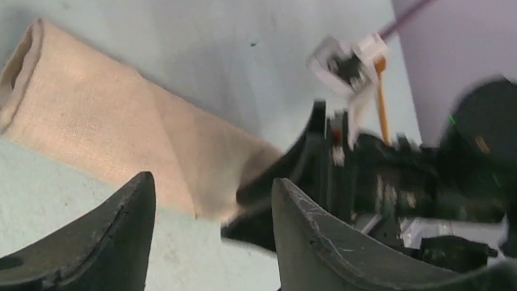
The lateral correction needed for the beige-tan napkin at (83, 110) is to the left.
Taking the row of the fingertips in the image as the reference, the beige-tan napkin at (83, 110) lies above it.
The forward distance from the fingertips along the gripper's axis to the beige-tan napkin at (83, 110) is 112 mm.
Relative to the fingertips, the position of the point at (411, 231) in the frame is lower.
